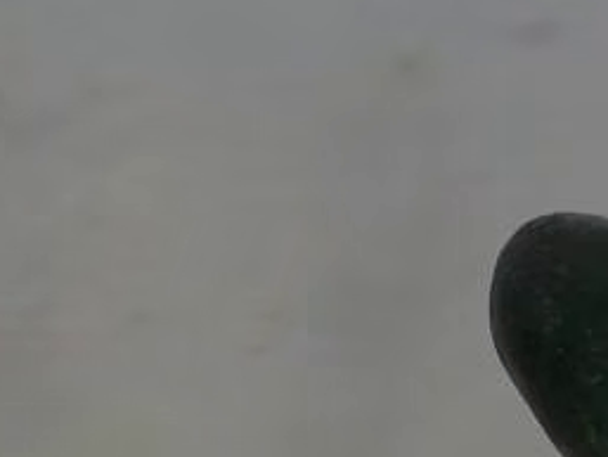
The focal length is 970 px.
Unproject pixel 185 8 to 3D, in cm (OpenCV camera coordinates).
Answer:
(-6.7, -12.4, 53.6)

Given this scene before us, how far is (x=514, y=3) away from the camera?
573 millimetres

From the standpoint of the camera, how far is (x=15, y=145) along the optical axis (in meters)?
0.57

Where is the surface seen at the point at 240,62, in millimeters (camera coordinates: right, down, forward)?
(-38, -98, 564)

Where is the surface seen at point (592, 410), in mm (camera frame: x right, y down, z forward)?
(25, 16, 92)

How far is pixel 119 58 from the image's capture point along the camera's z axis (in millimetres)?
547

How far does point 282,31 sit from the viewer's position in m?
0.56

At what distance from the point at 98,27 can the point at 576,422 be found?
47.9 centimetres

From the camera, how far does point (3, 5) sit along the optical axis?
0.51 m

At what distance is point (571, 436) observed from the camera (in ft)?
0.31

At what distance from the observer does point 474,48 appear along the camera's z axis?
0.59m

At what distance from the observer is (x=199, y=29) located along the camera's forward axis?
21.49 inches

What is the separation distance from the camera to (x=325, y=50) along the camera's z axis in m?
0.57

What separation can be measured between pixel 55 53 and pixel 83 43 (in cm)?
1.7
